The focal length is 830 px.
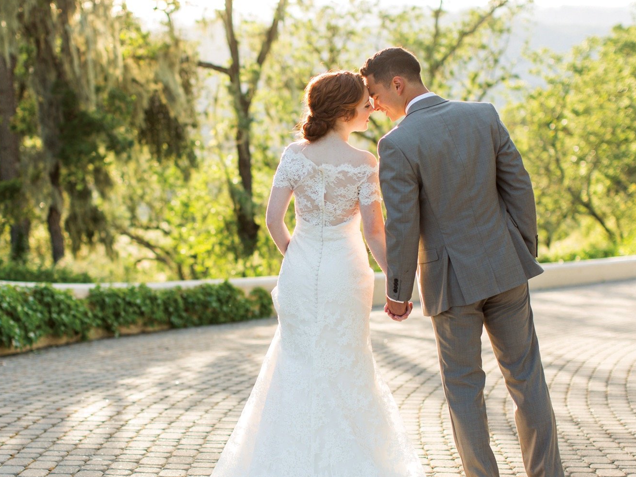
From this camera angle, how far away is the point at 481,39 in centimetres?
2530

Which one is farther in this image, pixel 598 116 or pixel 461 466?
pixel 598 116

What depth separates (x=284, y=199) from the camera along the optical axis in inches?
149

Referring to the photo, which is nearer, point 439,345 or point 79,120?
point 439,345

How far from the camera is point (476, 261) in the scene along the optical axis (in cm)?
353

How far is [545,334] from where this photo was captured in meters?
9.86

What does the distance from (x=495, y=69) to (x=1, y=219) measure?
15861mm

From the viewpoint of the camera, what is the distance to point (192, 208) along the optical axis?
90.1 ft

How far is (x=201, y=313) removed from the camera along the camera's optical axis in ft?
40.6

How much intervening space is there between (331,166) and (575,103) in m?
29.6

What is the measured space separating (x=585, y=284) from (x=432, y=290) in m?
13.7

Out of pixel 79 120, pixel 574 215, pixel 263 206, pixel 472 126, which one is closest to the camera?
pixel 472 126

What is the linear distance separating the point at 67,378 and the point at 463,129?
16.4 feet

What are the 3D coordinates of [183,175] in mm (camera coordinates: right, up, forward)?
(-3045, 1424, 18619)

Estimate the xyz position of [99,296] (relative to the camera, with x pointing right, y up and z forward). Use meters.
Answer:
(-2.82, -0.74, 10.54)

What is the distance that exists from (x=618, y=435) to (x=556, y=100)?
29.6 meters

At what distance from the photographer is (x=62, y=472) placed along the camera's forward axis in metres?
4.24

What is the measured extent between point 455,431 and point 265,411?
2.72ft

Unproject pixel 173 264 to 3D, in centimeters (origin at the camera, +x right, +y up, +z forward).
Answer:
(-494, -89, 2806)

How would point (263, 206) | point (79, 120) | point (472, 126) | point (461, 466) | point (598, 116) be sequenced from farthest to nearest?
point (598, 116), point (263, 206), point (79, 120), point (461, 466), point (472, 126)

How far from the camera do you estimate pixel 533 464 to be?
364 cm

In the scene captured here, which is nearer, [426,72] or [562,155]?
[426,72]

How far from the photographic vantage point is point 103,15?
15.0 metres
